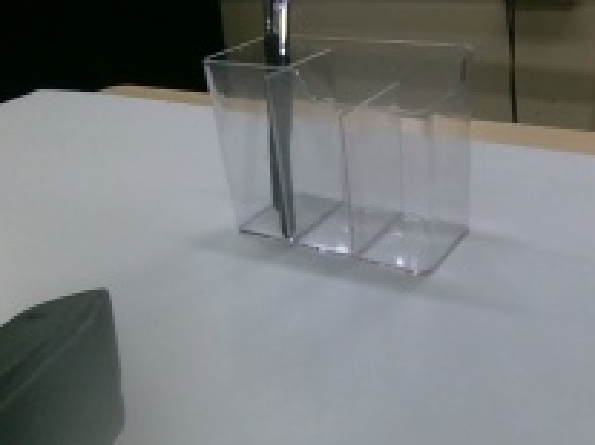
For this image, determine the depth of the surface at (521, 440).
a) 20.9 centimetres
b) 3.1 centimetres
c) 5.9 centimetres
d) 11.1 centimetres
a)
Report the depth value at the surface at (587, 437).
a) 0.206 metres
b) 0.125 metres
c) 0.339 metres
a)
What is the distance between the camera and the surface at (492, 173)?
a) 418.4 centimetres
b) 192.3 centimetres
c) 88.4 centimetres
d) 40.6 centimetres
d)
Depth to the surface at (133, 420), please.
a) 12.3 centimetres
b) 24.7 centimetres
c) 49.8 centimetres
b)
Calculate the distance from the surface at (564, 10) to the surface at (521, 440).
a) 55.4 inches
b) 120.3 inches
a)
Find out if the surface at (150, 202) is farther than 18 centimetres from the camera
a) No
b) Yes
b)
